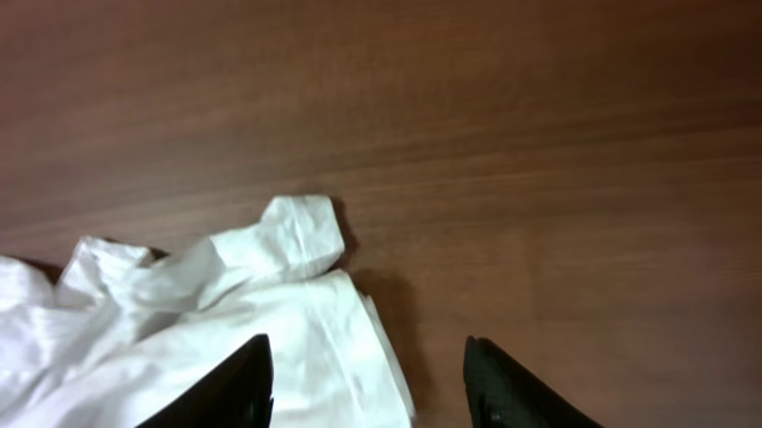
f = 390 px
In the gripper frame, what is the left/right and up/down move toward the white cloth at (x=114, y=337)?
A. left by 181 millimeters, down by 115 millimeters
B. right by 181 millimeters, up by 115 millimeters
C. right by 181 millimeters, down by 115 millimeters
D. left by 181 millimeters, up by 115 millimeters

A

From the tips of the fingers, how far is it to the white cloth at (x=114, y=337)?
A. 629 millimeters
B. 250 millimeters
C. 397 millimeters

B

